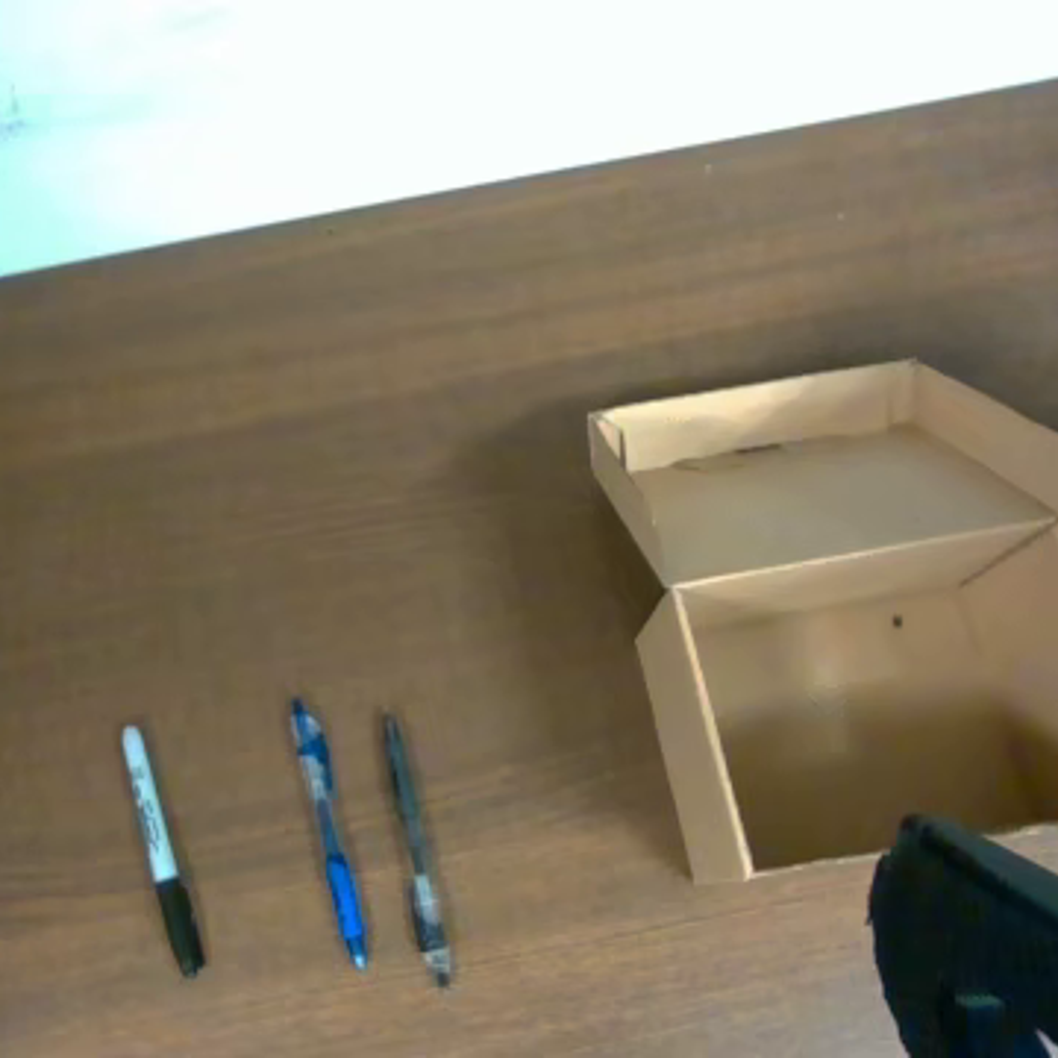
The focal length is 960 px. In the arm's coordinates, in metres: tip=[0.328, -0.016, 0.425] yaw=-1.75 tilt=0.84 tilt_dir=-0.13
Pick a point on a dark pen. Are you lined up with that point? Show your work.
Dark pen: at (421, 897)
Where the gripper would land if lowered vertically: (473, 902)
Offset right in the image ≈ -0.028 m
Offset up in the image ≈ 0.002 m
Image right, in the arm's axes = (cos(yaw), sin(yaw)) = (cos(-1.75), sin(-1.75)) = (-0.178, -0.984)
Image up, in the arm's axes = (-sin(yaw), cos(yaw)) = (0.984, -0.178)
Move = offset right × image right + offset up × image up = -0.028 × (-0.178, -0.984) + 0.002 × (0.984, -0.178) = (0.007, 0.027) m
New position = tip + move = (0.328, -0.016) + (0.007, 0.027) = (0.335, 0.011) m
Distance to move = √(0.007² + 0.027²) = 0.028 m
Lined up (within 0.02 m)? 0.028 ≥ 0.02, so no
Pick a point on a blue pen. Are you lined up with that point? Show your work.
Blue pen: at (312, 747)
Where the gripper would land if lowered vertically: (473, 902)
Offset right in the image ≈ -0.089 m
Offset up in the image ≈ 0.079 m
Image right, in the arm's axes = (cos(yaw), sin(yaw)) = (cos(-1.75), sin(-1.75)) = (-0.178, -0.984)
Image up, in the arm's axes = (-sin(yaw), cos(yaw)) = (0.984, -0.178)
Move = offset right × image right + offset up × image up = -0.089 × (-0.178, -0.984) + 0.079 × (0.984, -0.178) = (0.094, 0.074) m
New position = tip + move = (0.328, -0.016) + (0.094, 0.074) = (0.422, 0.058) m
Distance to move = √(0.094² + 0.074²) = 0.120 m
Lined up (within 0.02 m)? 0.120 ≥ 0.02, so no
